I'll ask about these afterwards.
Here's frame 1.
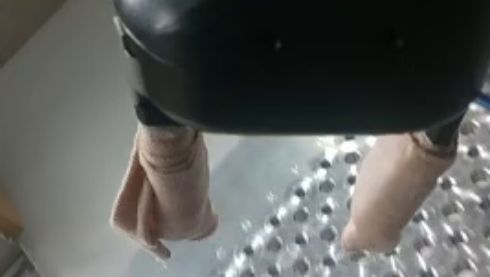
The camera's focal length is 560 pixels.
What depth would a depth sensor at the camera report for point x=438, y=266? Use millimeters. 226
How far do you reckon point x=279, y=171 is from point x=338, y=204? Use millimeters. 44
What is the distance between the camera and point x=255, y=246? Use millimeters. 276
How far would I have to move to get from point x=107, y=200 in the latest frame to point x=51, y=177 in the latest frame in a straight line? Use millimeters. 259
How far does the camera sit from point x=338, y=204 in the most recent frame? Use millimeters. 269
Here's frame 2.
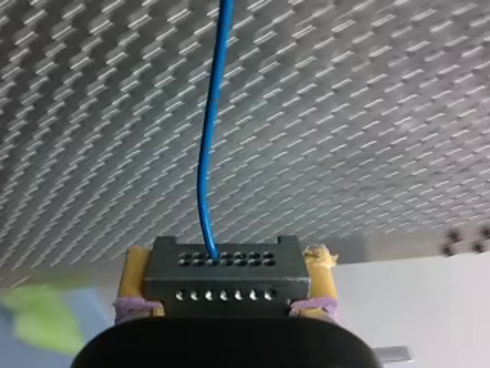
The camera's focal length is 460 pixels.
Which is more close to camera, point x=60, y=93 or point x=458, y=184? point x=60, y=93
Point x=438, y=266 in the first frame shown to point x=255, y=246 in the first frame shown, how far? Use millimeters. 89
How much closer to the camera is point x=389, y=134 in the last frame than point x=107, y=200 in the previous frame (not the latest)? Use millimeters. 1150
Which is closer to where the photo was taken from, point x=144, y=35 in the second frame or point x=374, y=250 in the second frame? point x=144, y=35 in the second frame
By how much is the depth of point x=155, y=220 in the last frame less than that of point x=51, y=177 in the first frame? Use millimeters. 1237
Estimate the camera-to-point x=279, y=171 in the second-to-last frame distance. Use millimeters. 301
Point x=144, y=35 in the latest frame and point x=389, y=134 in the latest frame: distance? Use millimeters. 156
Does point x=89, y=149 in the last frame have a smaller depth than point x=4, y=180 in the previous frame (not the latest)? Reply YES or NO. YES
